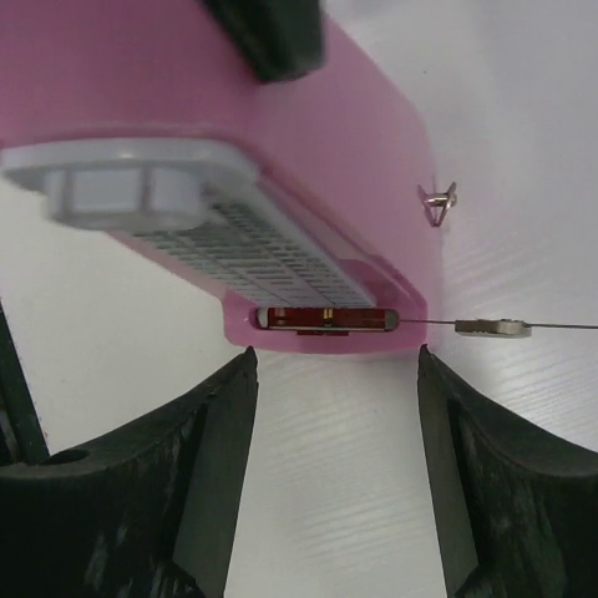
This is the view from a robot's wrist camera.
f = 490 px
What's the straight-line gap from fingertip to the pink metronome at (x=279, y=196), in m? 0.081m
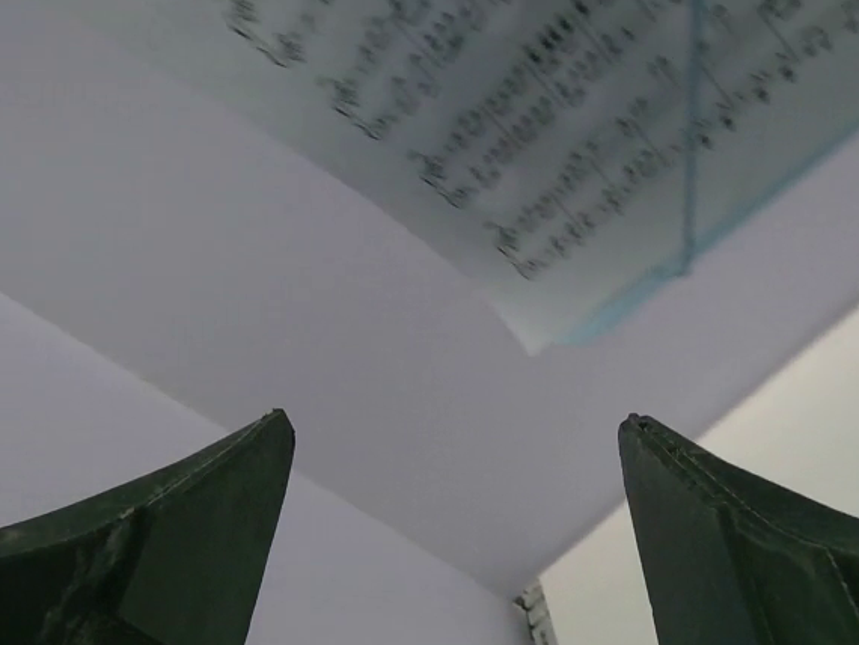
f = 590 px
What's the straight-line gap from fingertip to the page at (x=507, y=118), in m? 0.124m
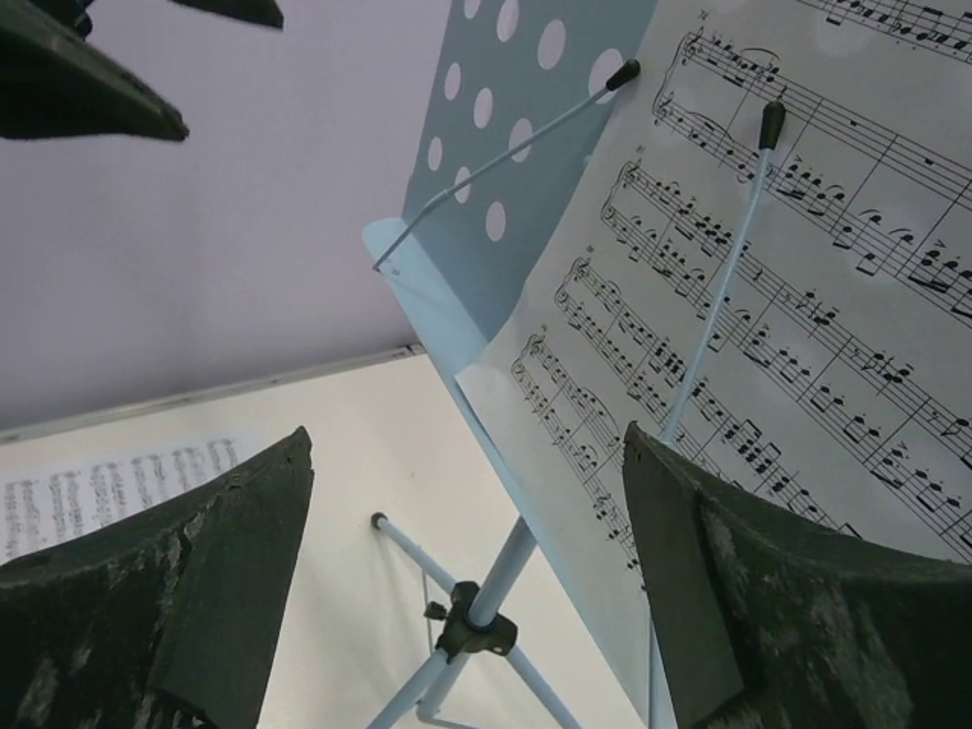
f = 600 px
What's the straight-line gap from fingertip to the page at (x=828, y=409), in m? 0.100m
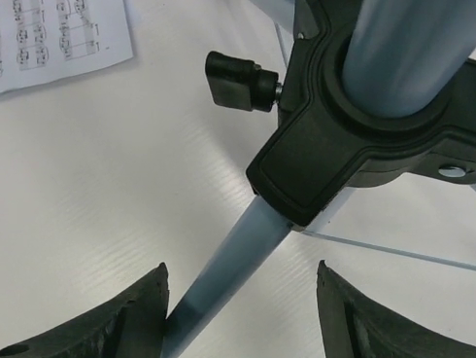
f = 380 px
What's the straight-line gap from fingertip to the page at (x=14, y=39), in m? 0.350m
